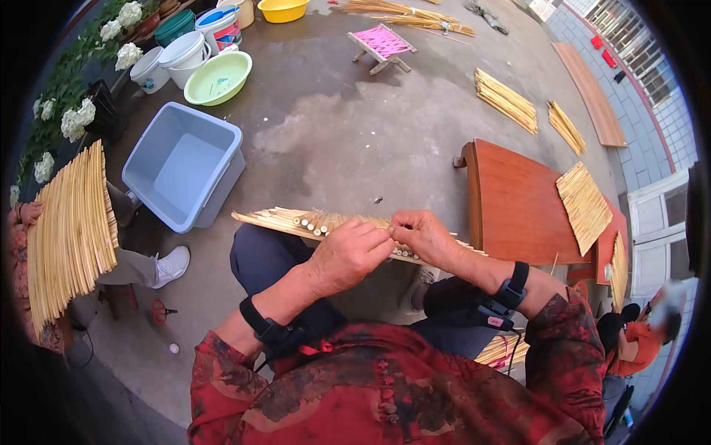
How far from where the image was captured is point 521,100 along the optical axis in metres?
1.022

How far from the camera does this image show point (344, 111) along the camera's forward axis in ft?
2.938

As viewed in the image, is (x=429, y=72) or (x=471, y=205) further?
(x=429, y=72)

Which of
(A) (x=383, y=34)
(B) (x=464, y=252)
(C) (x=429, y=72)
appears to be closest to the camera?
(B) (x=464, y=252)

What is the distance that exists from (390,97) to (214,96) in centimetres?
84.1

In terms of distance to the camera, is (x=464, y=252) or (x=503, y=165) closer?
(x=464, y=252)

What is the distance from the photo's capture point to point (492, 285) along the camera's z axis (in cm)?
24.2

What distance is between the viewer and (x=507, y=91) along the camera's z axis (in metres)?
1.022

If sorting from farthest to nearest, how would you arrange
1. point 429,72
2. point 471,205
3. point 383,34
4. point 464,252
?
point 429,72 > point 383,34 > point 471,205 > point 464,252

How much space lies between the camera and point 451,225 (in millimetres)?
846

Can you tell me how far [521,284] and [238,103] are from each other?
1.154m

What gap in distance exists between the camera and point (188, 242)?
71.5cm

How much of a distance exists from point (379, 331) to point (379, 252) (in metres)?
0.174

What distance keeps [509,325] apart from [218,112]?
4.029 ft

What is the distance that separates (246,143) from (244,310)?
0.760 metres

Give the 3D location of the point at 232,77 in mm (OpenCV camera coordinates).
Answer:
(-609, -706, 841)

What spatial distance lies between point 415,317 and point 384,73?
1106mm

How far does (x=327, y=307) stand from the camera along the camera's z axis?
470mm

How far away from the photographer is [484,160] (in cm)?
71.7

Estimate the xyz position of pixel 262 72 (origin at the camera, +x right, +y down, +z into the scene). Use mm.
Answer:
(-472, -744, 897)

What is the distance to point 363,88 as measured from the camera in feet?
3.041

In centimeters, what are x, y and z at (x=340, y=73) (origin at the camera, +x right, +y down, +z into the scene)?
(-7.3, -70.2, 93.0)
